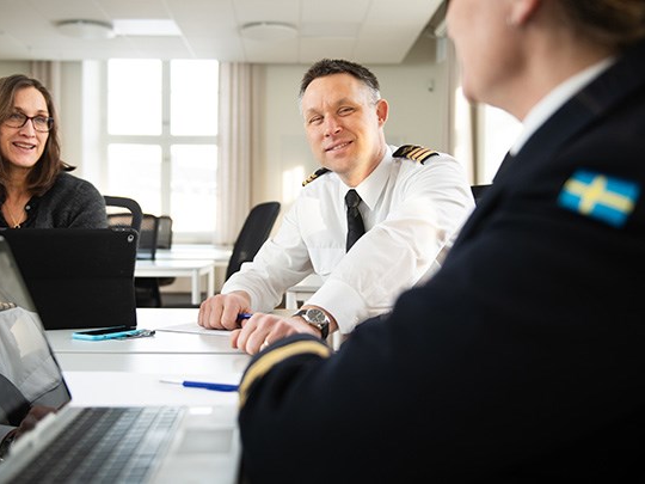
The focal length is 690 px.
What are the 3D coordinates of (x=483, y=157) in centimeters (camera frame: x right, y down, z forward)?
(152, -80, 660)

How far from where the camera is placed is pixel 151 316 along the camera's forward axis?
1.79 m

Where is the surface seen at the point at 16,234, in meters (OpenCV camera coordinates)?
(-0.61, -0.01, 1.36)

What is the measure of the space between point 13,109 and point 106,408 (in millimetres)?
1625

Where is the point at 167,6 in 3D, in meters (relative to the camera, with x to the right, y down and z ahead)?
(-1.39, -2.11, 6.13)

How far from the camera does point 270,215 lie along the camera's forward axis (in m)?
3.32

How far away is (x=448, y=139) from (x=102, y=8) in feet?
12.4

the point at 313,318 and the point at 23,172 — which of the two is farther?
the point at 23,172

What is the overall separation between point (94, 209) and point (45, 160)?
0.72 feet

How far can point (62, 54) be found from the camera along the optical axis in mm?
7884

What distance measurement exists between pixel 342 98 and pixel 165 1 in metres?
4.45

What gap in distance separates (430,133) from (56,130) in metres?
6.75

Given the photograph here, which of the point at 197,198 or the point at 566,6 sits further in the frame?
the point at 197,198

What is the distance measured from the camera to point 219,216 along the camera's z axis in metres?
8.41

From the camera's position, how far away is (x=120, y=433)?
70cm

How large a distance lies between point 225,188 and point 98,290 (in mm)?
7001

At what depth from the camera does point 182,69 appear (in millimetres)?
8658

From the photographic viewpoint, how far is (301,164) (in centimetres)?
853

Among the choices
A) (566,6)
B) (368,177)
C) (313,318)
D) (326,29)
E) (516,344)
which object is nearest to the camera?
(516,344)

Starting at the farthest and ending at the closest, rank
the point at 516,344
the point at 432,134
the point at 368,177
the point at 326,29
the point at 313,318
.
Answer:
1. the point at 432,134
2. the point at 326,29
3. the point at 368,177
4. the point at 313,318
5. the point at 516,344

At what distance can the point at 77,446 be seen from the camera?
657 millimetres

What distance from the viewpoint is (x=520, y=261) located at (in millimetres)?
516
